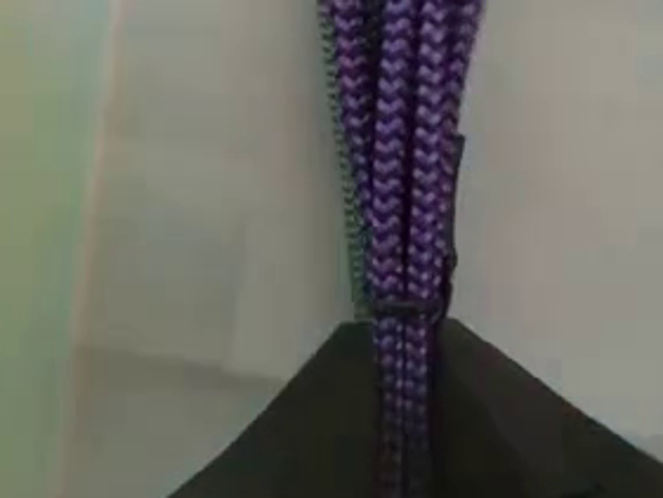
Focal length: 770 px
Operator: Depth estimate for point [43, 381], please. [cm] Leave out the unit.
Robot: 16.8
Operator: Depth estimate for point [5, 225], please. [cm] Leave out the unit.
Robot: 16.4
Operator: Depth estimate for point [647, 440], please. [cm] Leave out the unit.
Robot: 18.4
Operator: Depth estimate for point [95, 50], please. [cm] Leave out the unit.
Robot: 16.4
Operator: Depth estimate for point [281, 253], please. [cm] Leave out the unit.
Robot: 17.0
